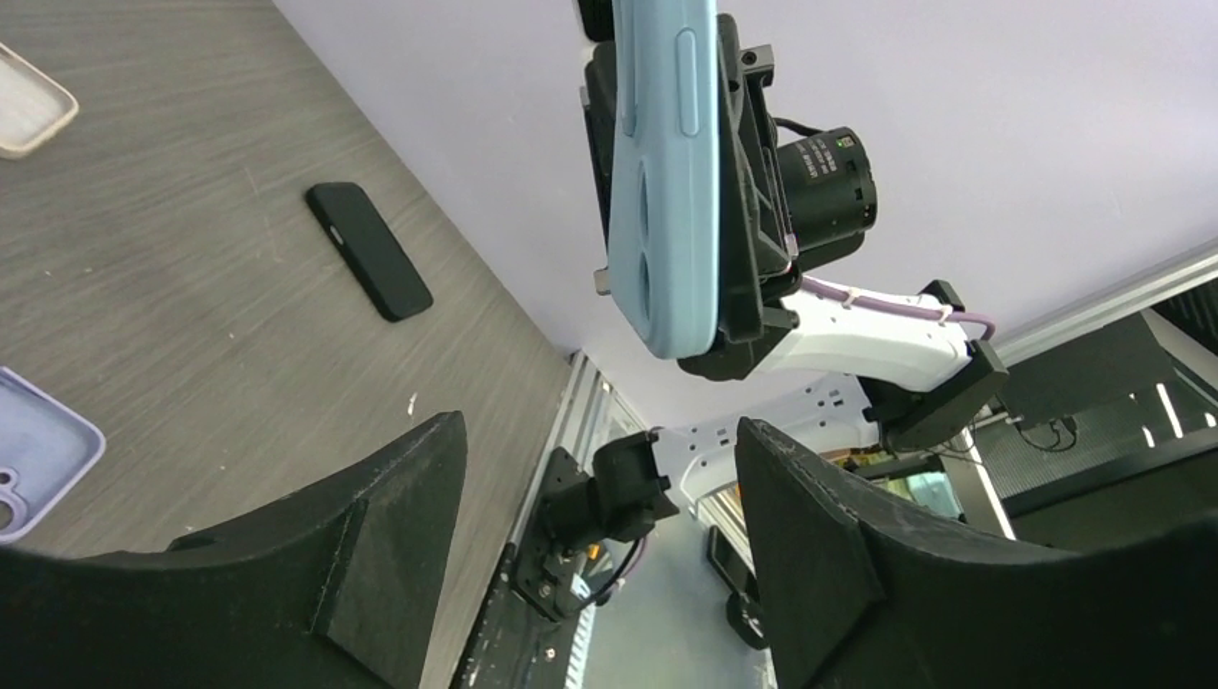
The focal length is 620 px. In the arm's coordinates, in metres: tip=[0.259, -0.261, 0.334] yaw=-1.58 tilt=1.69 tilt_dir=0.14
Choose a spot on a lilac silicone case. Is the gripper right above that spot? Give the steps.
Lilac silicone case: pixel (52, 445)
Spot straight below the gripper: (595, 422)
Offset right in the image ~ -0.078 m
Offset up in the image ~ 0.117 m, ignoring height (the point only appears below the landing spot because of the viewpoint)
Image right, in the arm's axes = (cos(yaw), sin(yaw)) = (cos(-1.58), sin(-1.58)) = (-0.009, -1.000)
Image up, in the arm's axes = (-sin(yaw), cos(yaw)) = (1.000, -0.009)
Move = offset right * image right + offset up * image up = -0.078 * (-0.009, -1.000) + 0.117 * (1.000, -0.009) = (0.118, 0.077) m
New position = tip + move = (0.259, -0.261) + (0.118, 0.077) = (0.377, -0.184) m
Distance to move = sqrt(0.118**2 + 0.077**2) = 0.141 m
Lined up (within 0.02 m)? 0.141 >= 0.02, so no
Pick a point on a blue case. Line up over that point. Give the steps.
Blue case: pixel (665, 137)
Spot straight below the gripper: (595, 422)
Offset right in the image ~ -0.043 m, ignoring height (the point only appears right of the landing spot because of the viewpoint)
Offset up in the image ~ 0.009 m
Image right, in the arm's axes = (cos(yaw), sin(yaw)) = (cos(-1.58), sin(-1.58)) = (-0.009, -1.000)
Image up, in the arm's axes = (-sin(yaw), cos(yaw)) = (1.000, -0.009)
Move = offset right * image right + offset up * image up = -0.043 * (-0.009, -1.000) + 0.009 * (1.000, -0.009) = (0.009, 0.043) m
New position = tip + move = (0.259, -0.261) + (0.009, 0.043) = (0.268, -0.218) m
Distance to move = sqrt(0.009**2 + 0.043**2) = 0.044 m
Lined up to begin with (within 0.02 m)? 0.044 >= 0.02, so no
